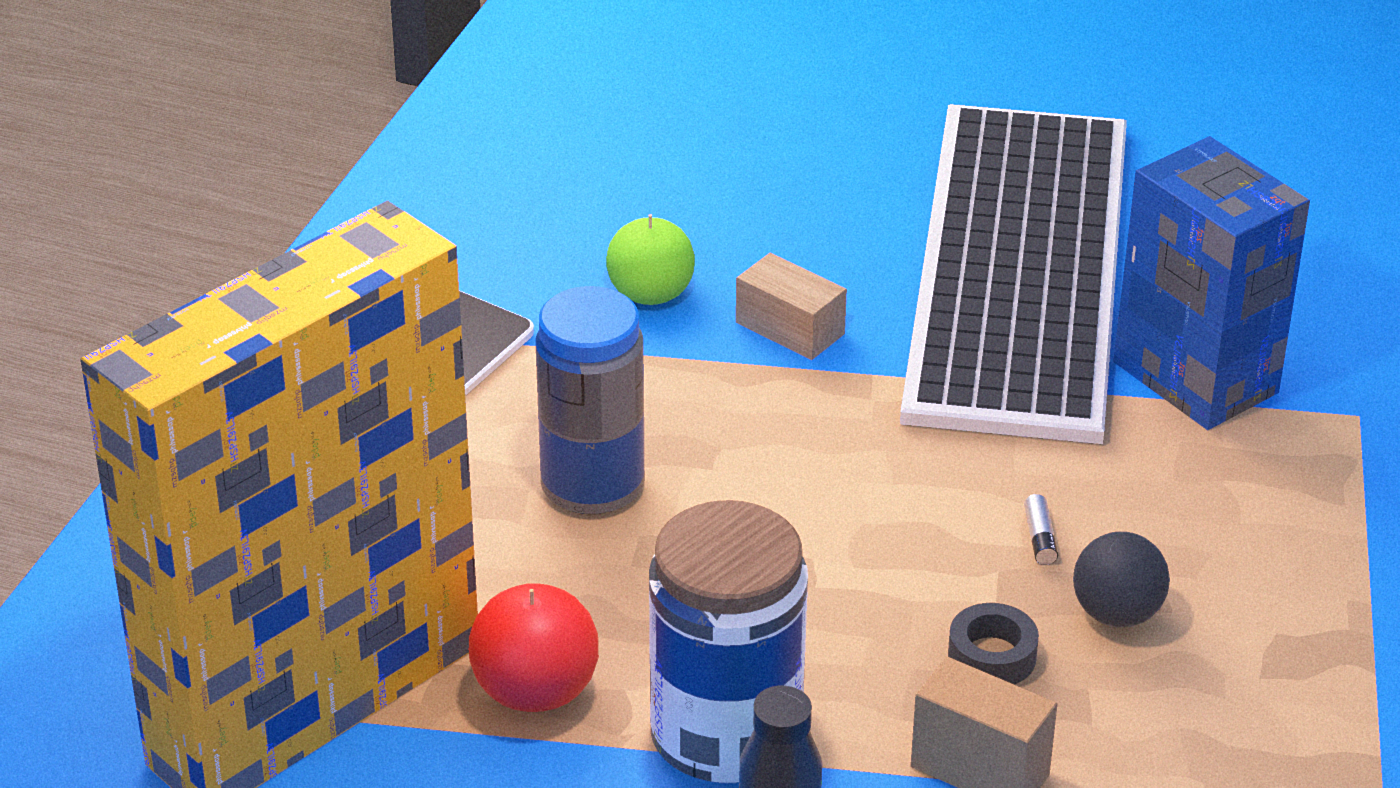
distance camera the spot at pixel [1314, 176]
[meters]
2.16 m.
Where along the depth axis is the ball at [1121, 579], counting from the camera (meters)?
1.76 m.
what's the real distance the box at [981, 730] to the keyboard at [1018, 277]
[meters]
0.47 m.
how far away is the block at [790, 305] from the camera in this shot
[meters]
1.98 m.
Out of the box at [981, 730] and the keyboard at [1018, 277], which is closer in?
The box.
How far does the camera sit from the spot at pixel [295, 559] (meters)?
1.62 m.
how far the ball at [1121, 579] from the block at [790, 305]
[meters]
0.33 m.
